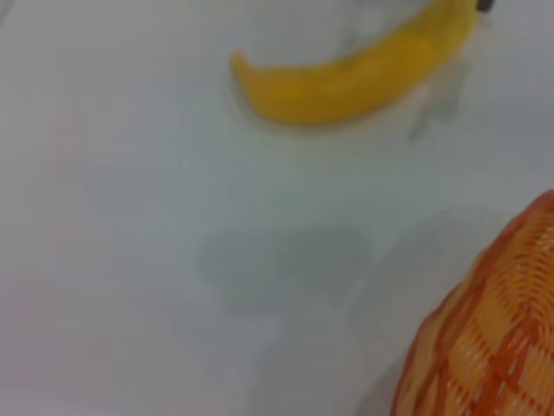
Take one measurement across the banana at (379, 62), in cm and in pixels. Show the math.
Actual size ≈ 16.4 cm
Edges: (246, 97), (463, 41)
Size in the image = √((463 − 246)² + (97 − 41)²) = 224 px
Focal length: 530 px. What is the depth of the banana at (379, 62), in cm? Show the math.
Depth = focal length × actual size / size in the image = 530 × 16.4 / 224 = 38.8 cm
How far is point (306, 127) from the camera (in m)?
0.394
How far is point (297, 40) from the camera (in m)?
0.441
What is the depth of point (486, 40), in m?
0.407
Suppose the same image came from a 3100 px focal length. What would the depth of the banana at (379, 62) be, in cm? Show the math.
Depth = focal length × actual size / size in the image = 3100 × 16.4 / 224 = 227.0 cm
